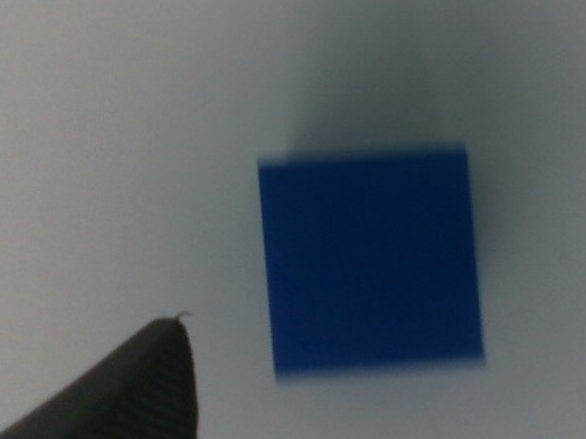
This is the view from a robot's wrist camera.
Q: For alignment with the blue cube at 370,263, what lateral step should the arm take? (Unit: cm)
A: 1.0 cm to the left.
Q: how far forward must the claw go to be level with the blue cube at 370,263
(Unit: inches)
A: Around 2.4 in.
